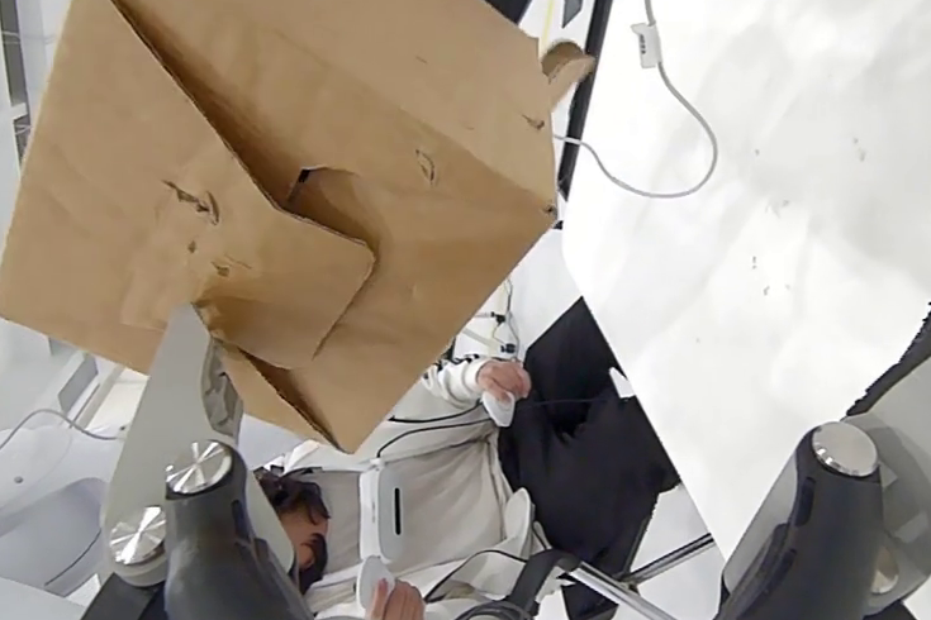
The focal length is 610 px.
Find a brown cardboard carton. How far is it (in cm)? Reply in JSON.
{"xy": [288, 129], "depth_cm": 9.7}
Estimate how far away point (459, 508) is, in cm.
99.5
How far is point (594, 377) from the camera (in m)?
0.997
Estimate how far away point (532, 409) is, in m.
1.011
